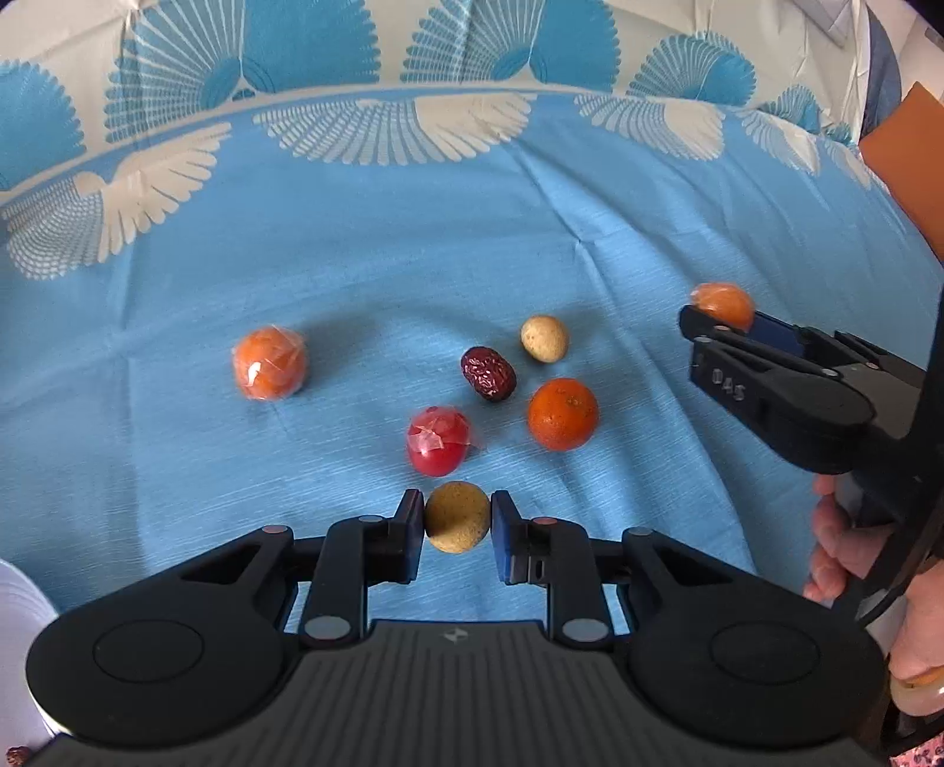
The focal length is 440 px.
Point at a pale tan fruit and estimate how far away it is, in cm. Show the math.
Pixel: (544, 337)
Endpoints: (520, 339), (569, 339)
Apparent size = 569 − 520 = 49 px
Real size ≈ 2.7 cm
Distance = focal length × real size / apparent size = 440 × 2.7 / 49 = 24.2 cm
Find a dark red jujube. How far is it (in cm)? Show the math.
Pixel: (487, 373)
Endpoints: (466, 351), (510, 395)
Apparent size = √((510 − 466)² + (395 − 351)²) = 62 px
Real size ≈ 3.2 cm
Distance = focal length × real size / apparent size = 440 × 3.2 / 62 = 22.7 cm
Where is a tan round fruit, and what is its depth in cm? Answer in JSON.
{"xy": [456, 515], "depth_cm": 13.5}
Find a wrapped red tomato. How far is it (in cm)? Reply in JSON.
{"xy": [440, 439], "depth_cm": 19.2}
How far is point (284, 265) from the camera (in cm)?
25.1
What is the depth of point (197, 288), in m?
0.238
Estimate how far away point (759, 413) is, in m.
0.127
